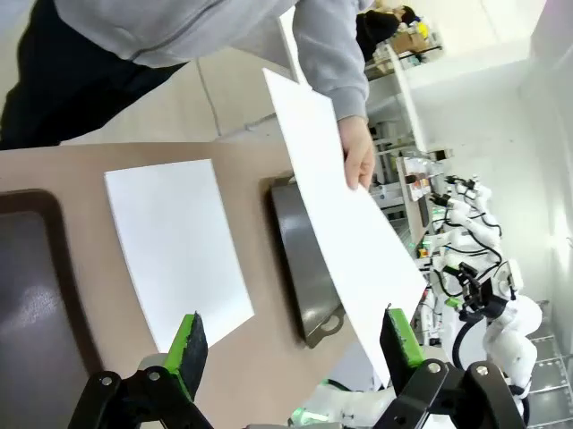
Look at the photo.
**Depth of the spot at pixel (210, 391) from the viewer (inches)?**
~18.2 inches

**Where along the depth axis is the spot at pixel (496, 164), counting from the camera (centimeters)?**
~445.1 centimeters

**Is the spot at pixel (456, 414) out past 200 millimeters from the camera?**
no

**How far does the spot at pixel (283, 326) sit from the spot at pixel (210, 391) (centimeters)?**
~23.2 centimeters

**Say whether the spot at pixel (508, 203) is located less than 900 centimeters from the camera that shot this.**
yes

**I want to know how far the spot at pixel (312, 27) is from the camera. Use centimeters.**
~46.4 centimeters

